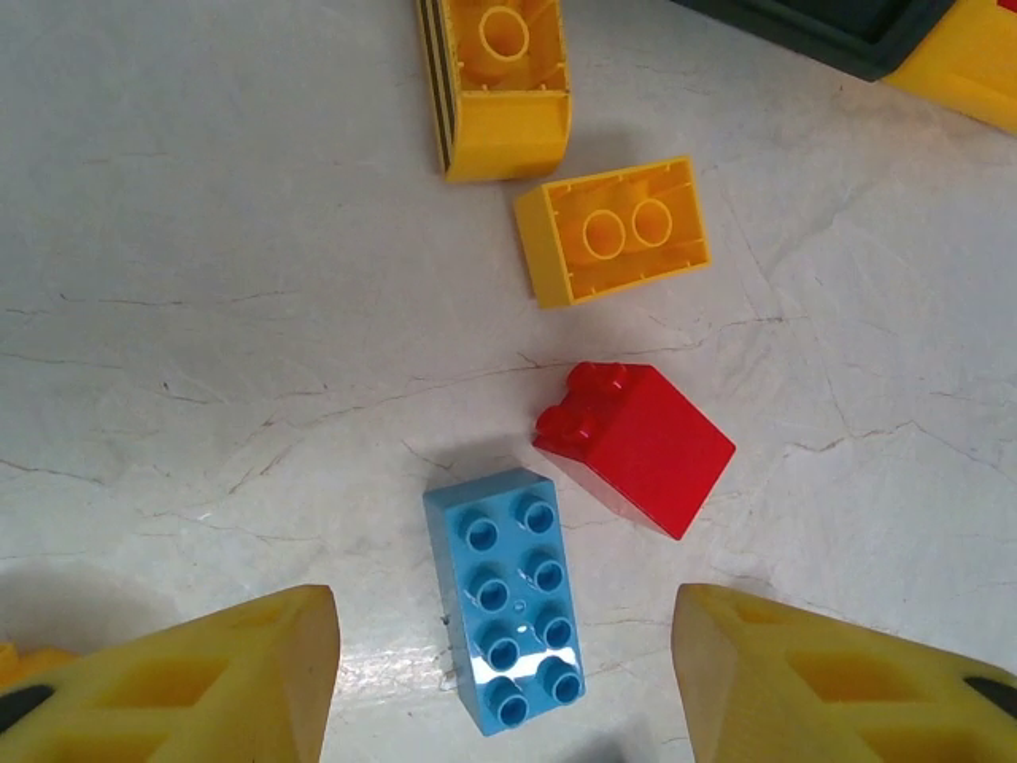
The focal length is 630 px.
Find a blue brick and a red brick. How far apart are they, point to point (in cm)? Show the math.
Blue brick: at (506, 604), depth ≈ 15.7 cm
Red brick: at (636, 449), depth ≈ 16.2 cm
Offset in the image plane ≈ 5.2 cm
Depth offset = 16.2 - 15.7 = 0.5 cm
Distance = √(offset in the image plane² + depth offset²) = √(5.2² + 0.5²) = 5.2 cm
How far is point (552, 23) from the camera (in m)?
0.16
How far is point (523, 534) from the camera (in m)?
0.16
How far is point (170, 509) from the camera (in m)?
0.15
